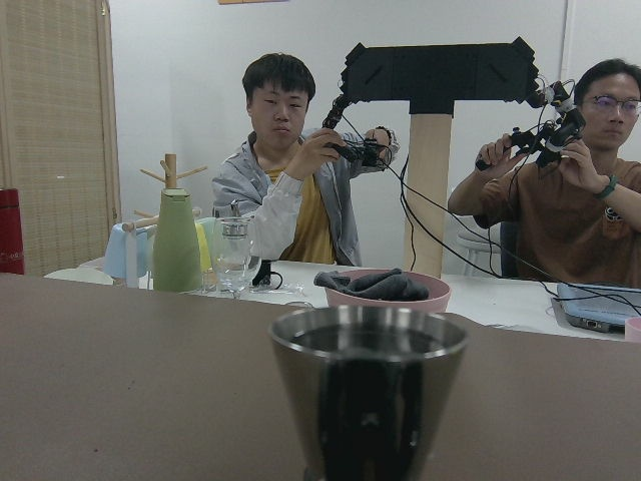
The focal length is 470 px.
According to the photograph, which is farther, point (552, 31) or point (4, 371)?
point (552, 31)

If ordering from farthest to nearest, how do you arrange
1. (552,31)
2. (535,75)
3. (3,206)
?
1. (552,31)
2. (535,75)
3. (3,206)

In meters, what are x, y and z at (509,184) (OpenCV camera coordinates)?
(0.587, -0.182, 1.456)

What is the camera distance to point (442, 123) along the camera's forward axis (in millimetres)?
1070

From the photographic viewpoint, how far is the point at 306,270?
119.6 cm

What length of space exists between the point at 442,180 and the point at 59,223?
136.9 cm

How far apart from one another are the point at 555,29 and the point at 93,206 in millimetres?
2123

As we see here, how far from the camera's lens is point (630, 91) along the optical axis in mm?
1297

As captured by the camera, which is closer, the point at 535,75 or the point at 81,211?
the point at 535,75

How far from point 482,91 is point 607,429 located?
2.816 feet

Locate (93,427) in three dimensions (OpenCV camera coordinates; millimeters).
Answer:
(-155, 125, 316)

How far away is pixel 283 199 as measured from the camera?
1.212 meters

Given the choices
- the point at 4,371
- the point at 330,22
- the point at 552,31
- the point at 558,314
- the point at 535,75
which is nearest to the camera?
the point at 4,371

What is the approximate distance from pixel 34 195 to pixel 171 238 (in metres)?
1.201

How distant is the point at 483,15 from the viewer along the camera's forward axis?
2139 millimetres

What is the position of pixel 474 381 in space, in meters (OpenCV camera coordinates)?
(0.130, 0.117, 0.396)

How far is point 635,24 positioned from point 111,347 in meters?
2.469

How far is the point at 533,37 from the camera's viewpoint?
2115 mm

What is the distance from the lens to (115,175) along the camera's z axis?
6.259ft

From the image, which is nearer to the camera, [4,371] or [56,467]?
[56,467]

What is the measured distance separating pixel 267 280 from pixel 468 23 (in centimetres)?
177.3

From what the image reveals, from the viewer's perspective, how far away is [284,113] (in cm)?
127.1

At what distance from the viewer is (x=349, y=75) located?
43.47 inches
